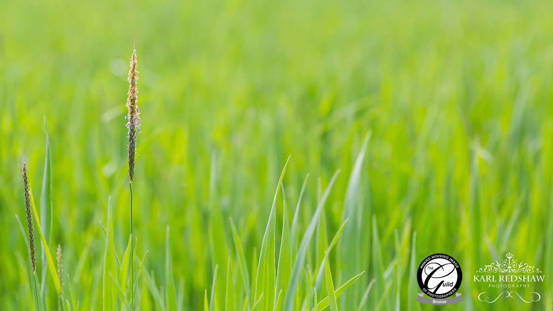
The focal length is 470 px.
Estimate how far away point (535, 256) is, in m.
0.414
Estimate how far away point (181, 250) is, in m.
0.434
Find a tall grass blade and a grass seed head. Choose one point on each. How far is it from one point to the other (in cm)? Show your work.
Tall grass blade: pixel (351, 227), depth ~ 37.6 cm
Grass seed head: pixel (133, 114), depth ~ 24.3 cm
Gap across the image ~ 15.5 cm
Depth gap = 37.6 - 24.3 = 13.3 cm
Straight-line distance = sqrt(gap across the image**2 + depth gap**2) = sqrt(15.5**2 + 13.3**2) = 20.4 cm
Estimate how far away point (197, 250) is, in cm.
43.7
